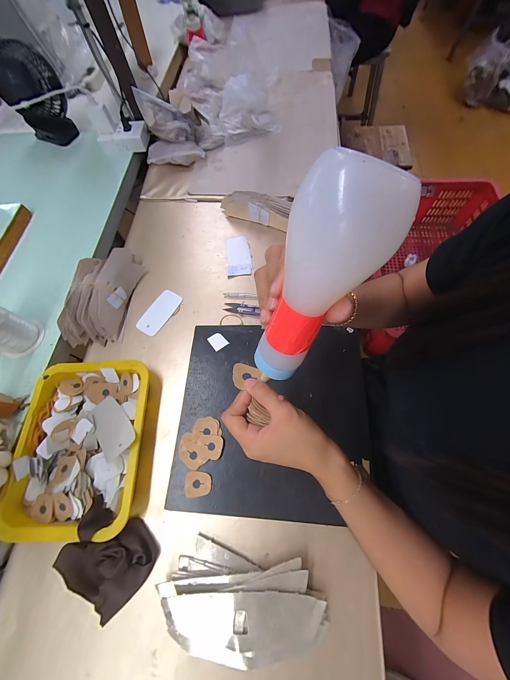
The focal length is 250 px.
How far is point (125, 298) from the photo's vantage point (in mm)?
516

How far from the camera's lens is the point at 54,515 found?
14.19 inches

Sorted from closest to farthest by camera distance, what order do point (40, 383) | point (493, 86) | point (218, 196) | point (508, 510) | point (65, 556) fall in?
point (508, 510) → point (65, 556) → point (40, 383) → point (218, 196) → point (493, 86)

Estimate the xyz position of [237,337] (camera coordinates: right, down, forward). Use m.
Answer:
(-0.032, -0.004, 0.457)

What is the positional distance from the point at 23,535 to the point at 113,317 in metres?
0.348

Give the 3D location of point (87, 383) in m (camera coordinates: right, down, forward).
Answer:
(-0.296, 0.078, 0.436)

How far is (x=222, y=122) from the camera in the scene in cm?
69.1

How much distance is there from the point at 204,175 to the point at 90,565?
2.716 ft

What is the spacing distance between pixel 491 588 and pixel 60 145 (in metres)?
1.181

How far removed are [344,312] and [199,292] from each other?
408 millimetres

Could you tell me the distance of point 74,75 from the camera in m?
0.801

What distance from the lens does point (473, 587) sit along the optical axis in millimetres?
214

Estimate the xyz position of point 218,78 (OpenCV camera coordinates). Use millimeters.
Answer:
(-111, -791, 746)

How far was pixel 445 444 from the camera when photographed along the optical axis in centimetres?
20.8

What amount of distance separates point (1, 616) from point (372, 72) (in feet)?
8.914

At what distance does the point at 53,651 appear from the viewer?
0.318m

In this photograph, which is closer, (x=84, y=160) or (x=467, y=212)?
(x=84, y=160)

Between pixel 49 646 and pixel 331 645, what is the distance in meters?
0.360

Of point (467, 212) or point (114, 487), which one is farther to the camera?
point (467, 212)

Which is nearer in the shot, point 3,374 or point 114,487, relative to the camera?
point 114,487

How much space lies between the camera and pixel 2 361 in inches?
18.14

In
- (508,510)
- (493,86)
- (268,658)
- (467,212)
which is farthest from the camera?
(493,86)

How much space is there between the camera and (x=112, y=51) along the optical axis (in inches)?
21.83
